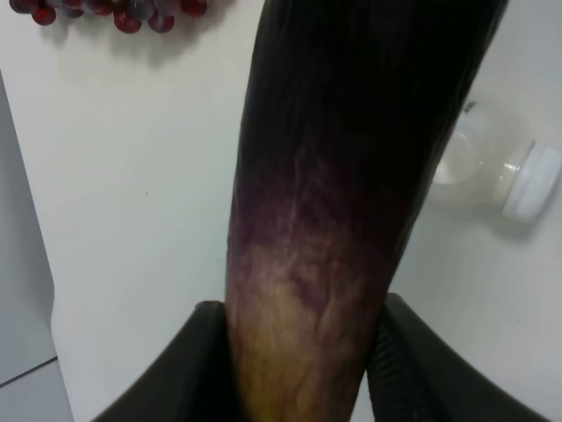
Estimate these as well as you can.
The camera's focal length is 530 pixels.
Between the spot at pixel (137, 135) and the spot at pixel (367, 302), the one that comes first in depth is the spot at pixel (367, 302).
The distance between the lens and the spot at pixel (471, 329) is 33 cm.
From the spot at pixel (70, 308) to the spot at pixel (471, 329) it is 37 cm.
The photo places the spot at pixel (50, 105) at a depth of 47 cm.
As far as I can tell, the spot at pixel (220, 156) is 39 cm from the camera.
From the spot at pixel (50, 105) to the spot at pixel (137, 135) it is 10 cm.
Measured in 3D, the distance from the spot at pixel (367, 302) to the spot at pixel (42, 146) is 46 cm.
